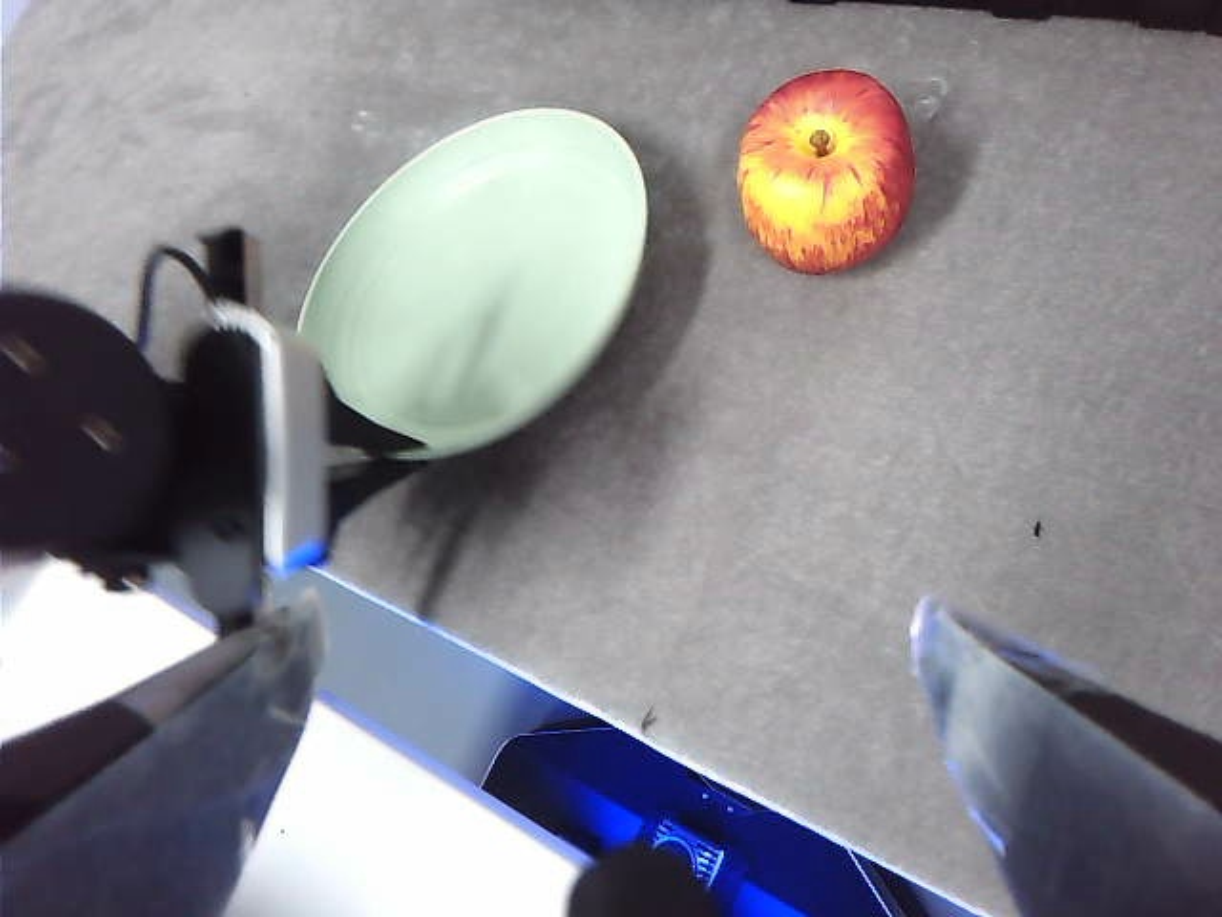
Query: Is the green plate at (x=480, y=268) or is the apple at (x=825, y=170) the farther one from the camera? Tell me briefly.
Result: Probably the green plate.
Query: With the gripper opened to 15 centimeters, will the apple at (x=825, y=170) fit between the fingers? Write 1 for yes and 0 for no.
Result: 1
